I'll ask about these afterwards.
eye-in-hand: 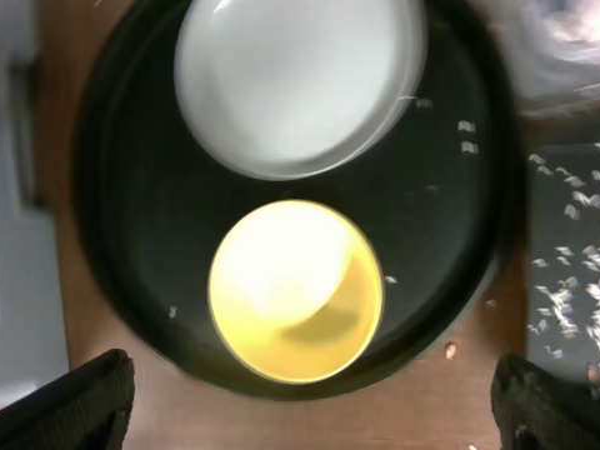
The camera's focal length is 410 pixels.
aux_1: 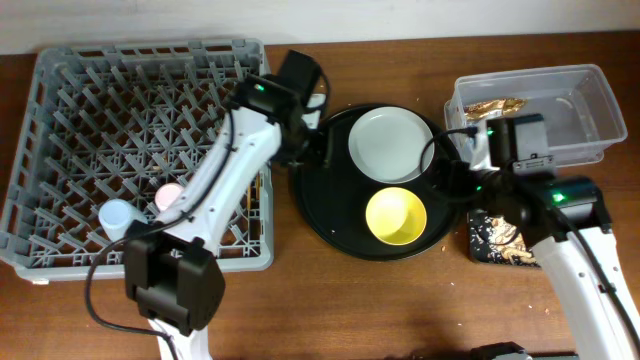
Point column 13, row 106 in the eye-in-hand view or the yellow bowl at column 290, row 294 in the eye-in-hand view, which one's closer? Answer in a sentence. That would be the yellow bowl at column 290, row 294 in the eye-in-hand view.
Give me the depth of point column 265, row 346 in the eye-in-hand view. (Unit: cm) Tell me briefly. Close to 30.3cm.
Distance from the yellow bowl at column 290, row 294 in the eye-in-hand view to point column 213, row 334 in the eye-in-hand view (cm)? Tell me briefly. Approximately 8.2cm.
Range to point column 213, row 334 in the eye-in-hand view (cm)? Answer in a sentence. It's 34.0cm away.
